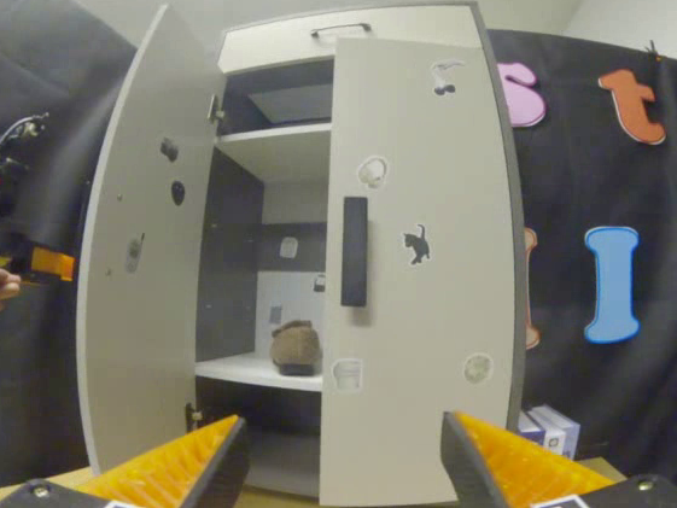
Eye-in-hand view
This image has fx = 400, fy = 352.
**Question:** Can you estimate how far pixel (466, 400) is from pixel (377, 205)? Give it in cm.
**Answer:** 30.7

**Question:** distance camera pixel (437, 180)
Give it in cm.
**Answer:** 48.8

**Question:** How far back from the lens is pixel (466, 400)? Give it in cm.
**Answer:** 44.6

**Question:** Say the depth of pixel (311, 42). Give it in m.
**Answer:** 0.667

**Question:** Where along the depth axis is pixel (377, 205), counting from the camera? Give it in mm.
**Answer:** 481

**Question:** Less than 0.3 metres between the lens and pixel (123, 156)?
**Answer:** nope

